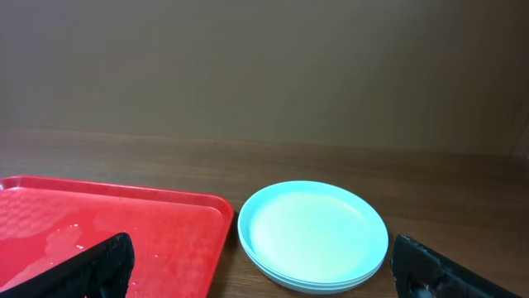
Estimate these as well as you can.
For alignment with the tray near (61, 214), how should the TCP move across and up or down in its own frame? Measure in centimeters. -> Move 28.6 centimeters left and 17.2 centimeters down.
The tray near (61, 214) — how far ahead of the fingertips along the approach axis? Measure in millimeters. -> The tray near (61, 214) is 230 millimeters ahead.
